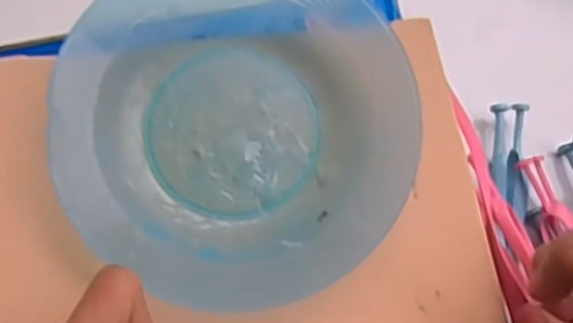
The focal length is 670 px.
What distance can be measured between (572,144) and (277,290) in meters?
0.366

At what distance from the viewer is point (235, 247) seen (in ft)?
0.783

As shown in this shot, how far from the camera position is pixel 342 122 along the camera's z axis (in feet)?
0.846

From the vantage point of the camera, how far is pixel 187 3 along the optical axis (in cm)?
25.1

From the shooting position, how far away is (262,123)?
0.850 ft

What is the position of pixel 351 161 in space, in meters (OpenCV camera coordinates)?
(0.024, 0.000, 0.252)

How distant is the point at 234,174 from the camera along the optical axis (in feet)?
0.830

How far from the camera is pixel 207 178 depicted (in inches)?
9.92

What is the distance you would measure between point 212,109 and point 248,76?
0.76 inches

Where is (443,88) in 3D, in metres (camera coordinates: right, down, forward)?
(0.061, -0.029, 0.269)

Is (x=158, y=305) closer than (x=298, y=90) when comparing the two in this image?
Yes

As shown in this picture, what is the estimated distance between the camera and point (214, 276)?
229 millimetres

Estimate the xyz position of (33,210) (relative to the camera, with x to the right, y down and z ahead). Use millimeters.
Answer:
(-96, 19, 250)

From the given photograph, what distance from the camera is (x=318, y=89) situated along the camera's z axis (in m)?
0.262

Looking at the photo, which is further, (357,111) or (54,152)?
(357,111)

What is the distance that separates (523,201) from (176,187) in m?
0.330

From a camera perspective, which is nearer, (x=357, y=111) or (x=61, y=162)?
(x=61, y=162)

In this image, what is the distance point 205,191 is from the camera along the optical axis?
251 mm

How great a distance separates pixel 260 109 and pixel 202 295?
7.7 centimetres

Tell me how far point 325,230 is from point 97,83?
9.8 cm
